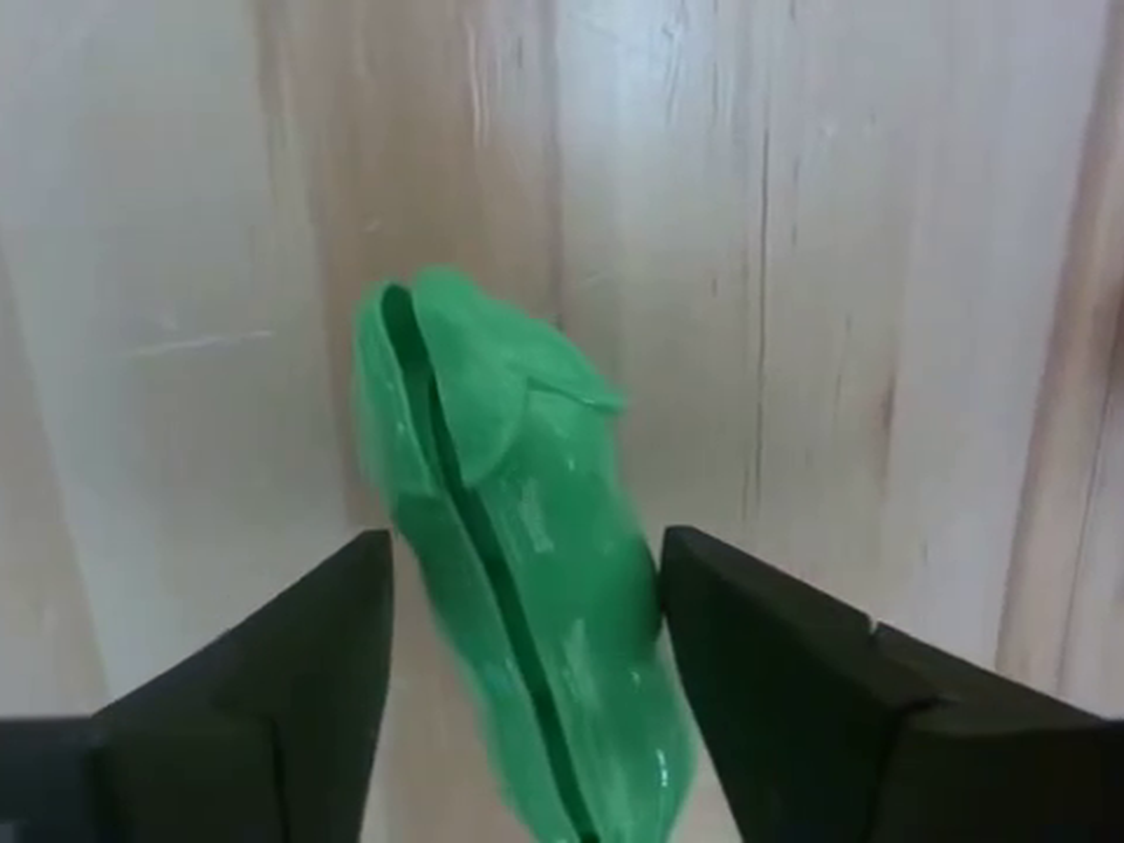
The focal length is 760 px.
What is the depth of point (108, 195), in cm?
10.7
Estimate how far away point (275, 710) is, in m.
0.059
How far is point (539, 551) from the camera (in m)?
0.093
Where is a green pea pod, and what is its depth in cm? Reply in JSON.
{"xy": [488, 406], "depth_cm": 8.9}
